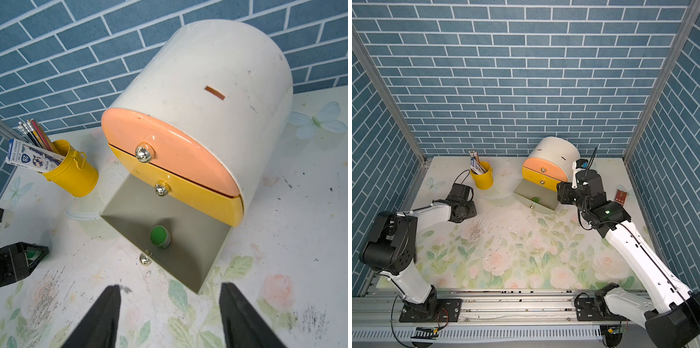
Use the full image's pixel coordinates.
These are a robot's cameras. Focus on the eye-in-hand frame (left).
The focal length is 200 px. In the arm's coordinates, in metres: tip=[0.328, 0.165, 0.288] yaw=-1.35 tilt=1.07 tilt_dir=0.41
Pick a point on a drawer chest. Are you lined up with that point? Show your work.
Drawer chest: at (199, 75)
Spot straight below the gripper: (220, 309)
Offset right in the image: about 0.030 m (measured parallel to the ground, though from here the point appears left of the landing spot)
Offset up in the image: about 0.194 m
Image right, in the arm's axes = (cos(yaw), sin(yaw)) = (cos(-1.35), sin(-1.35)) = (0.219, -0.976)
Image up, in the arm's axes = (-sin(yaw), cos(yaw)) = (0.976, 0.219)
Move = offset right * image right + offset up * image up = 0.030 * (0.219, -0.976) + 0.194 * (0.976, 0.219) = (0.196, 0.013) m
Target = tip + move = (0.328, 0.165) + (0.196, 0.013) = (0.524, 0.178) m
Length of the move = sqrt(0.196^2 + 0.013^2) = 0.196 m
Lined up (within 0.02 m)? 0.196 >= 0.02, so no
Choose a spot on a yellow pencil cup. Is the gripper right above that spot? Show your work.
Yellow pencil cup: at (73, 175)
Spot straight below the gripper: (220, 309)
Offset right in the image: about -0.302 m
Offset up in the image: about 0.253 m
Image right, in the arm's axes = (cos(yaw), sin(yaw)) = (cos(-1.35), sin(-1.35)) = (0.219, -0.976)
Image up, in the arm's axes = (-sin(yaw), cos(yaw)) = (0.976, 0.219)
Move = offset right * image right + offset up * image up = -0.302 * (0.219, -0.976) + 0.253 * (0.976, 0.219) = (0.181, 0.350) m
Target = tip + move = (0.328, 0.165) + (0.181, 0.350) = (0.509, 0.515) m
Length of the move = sqrt(0.181^2 + 0.350^2) = 0.394 m
Lined up (within 0.02 m)? 0.394 >= 0.02, so no
